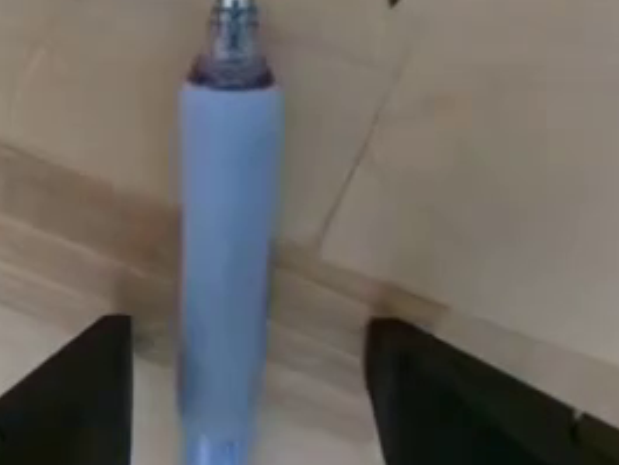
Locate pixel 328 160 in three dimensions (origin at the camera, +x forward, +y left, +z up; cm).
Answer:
(8.9, -0.2, 0.8)

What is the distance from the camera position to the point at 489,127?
3.49 inches

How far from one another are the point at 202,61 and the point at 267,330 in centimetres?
3.6

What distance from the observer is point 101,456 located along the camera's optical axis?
3.09 inches

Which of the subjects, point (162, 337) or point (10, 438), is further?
point (162, 337)

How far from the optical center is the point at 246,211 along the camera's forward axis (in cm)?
8.4

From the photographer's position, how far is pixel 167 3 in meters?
0.079

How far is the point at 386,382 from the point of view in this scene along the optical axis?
99 millimetres

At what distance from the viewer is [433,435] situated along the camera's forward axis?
0.088 m

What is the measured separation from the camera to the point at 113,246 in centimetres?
9.1

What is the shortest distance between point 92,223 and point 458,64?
46 mm

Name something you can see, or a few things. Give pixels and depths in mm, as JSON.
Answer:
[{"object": "grey pen", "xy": [227, 237], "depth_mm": 85}]

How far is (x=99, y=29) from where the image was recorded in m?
0.079

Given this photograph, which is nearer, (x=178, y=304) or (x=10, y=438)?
(x=10, y=438)

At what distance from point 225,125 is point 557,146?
0.125 ft

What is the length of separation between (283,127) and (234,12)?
0.014 metres

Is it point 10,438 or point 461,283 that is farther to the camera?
point 461,283

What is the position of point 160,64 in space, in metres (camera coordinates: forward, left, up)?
(0.082, 0.017, 0.019)
